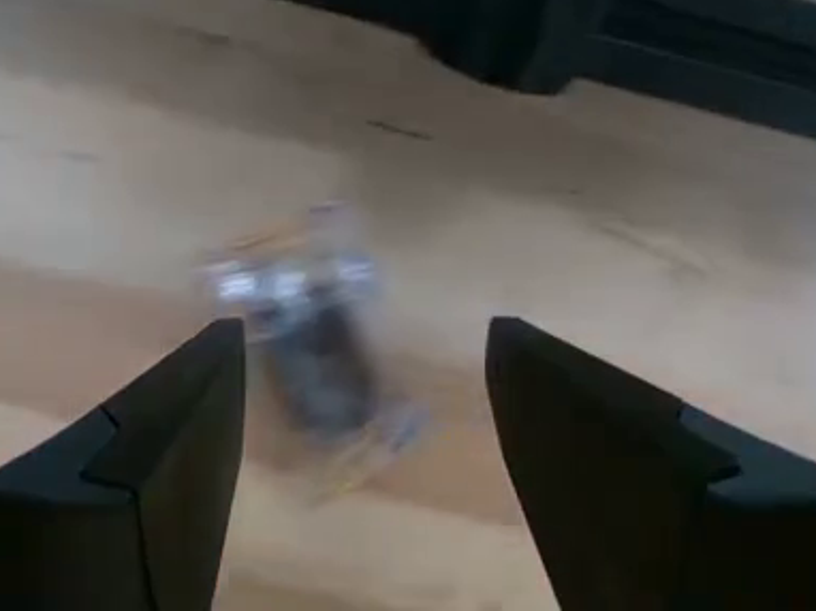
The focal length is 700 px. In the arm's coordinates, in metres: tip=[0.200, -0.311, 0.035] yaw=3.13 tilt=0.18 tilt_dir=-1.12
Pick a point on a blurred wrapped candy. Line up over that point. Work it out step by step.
Blurred wrapped candy: at (308, 334)
Going straight down, the gripper lands at: (375, 278)
Offset right in the picture ~ -0.014 m
Offset up in the picture ~ -0.013 m
Picture right, in the arm's axes = (cos(yaw), sin(yaw)) = (cos(3.13), sin(3.13)) = (-1.000, 0.012)
Picture up, in the arm's axes = (-sin(yaw), cos(yaw)) = (-0.012, -1.000)
Move = offset right * picture right + offset up * picture up = -0.014 * (-1.000, 0.012) + (-0.013) * (-0.012, -1.000) = (0.014, 0.013) m
New position = tip + move = (0.200, -0.311) + (0.014, 0.013) = (0.214, -0.298) m
Distance to move = sqrt(0.014**2 + 0.013**2) = 0.019 m
Lined up already (within 0.02 m)? 0.019 < 0.02, so yes
